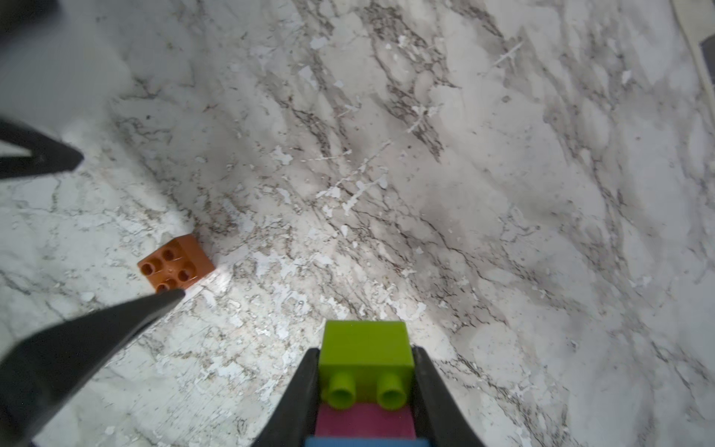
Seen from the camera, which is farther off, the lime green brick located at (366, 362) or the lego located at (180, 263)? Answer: The lego
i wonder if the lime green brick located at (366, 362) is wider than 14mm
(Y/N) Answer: Y
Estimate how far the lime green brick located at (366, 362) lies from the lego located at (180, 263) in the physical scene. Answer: Approx. 6.0in
